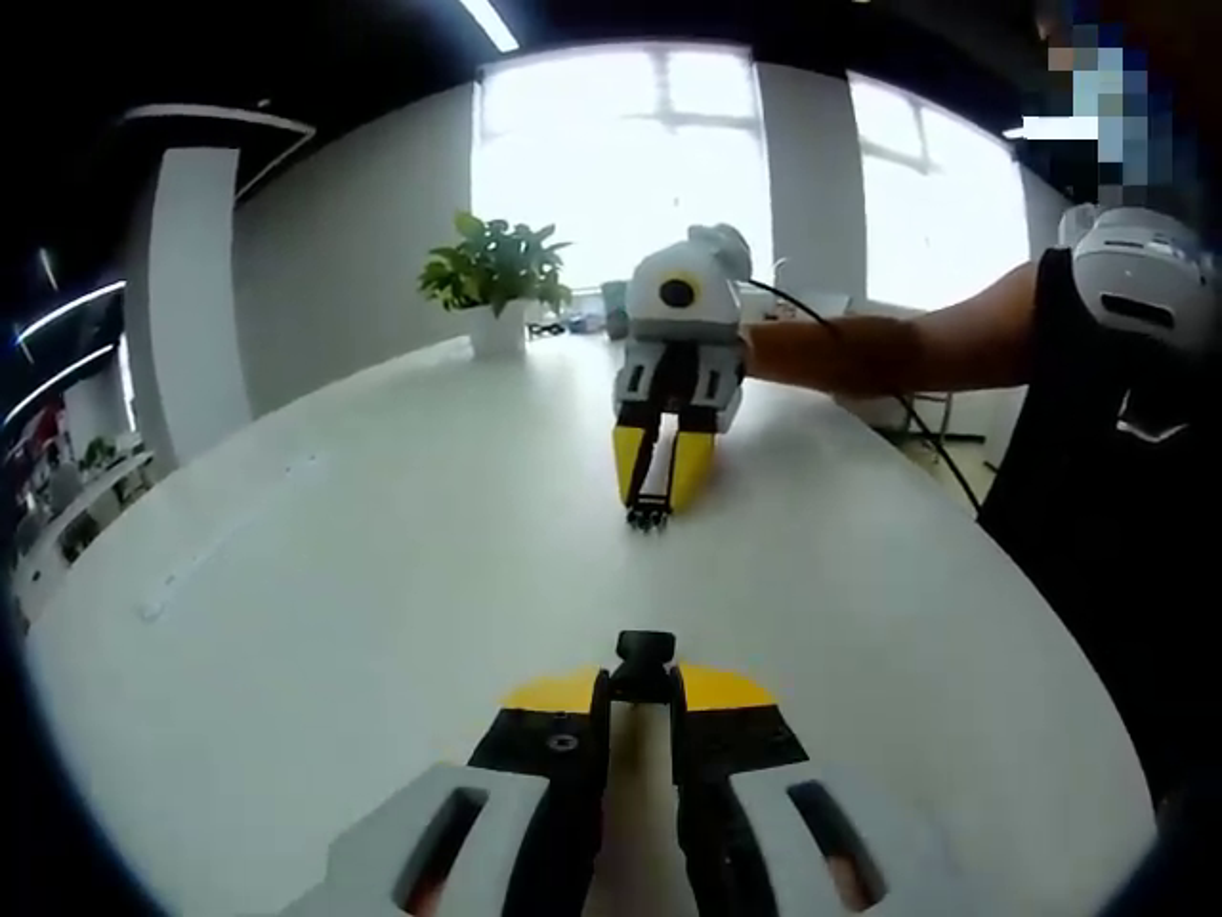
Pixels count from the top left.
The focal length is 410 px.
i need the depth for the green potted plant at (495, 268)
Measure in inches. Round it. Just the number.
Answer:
29
